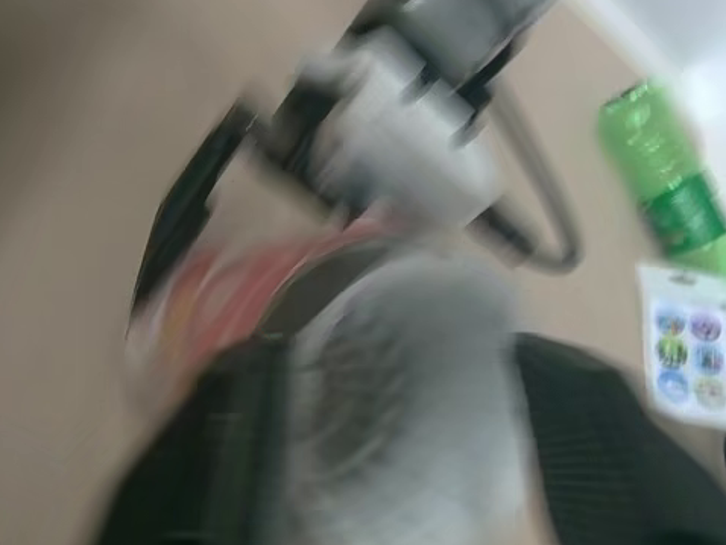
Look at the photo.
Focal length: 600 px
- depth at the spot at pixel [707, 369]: 0.49 metres.
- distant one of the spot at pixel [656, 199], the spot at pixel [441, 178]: The spot at pixel [656, 199].
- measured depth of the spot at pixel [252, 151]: 0.20 metres.
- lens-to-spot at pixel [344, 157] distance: 0.15 metres.
